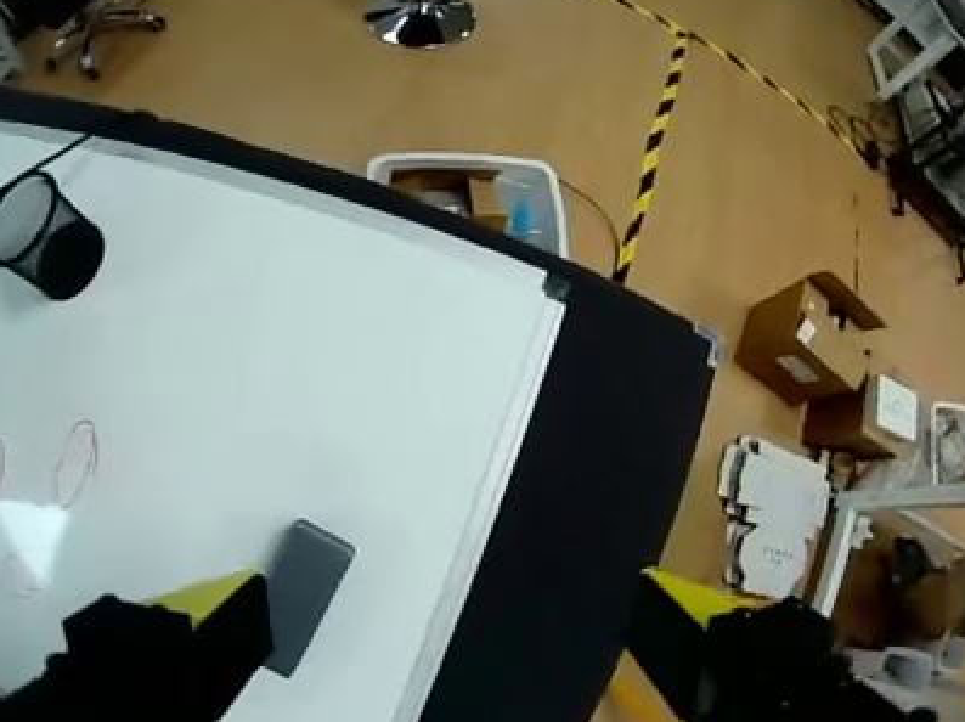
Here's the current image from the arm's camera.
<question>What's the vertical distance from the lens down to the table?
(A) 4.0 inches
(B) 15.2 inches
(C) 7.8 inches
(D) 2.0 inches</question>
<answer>(B)</answer>
